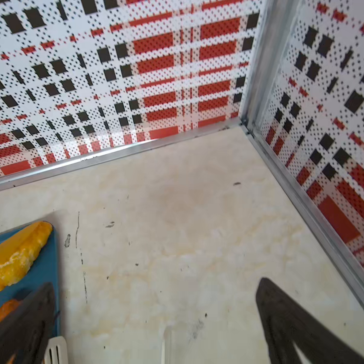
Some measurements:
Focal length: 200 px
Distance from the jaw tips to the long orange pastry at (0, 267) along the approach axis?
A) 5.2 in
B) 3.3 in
A
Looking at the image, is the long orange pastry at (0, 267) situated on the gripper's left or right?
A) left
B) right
A
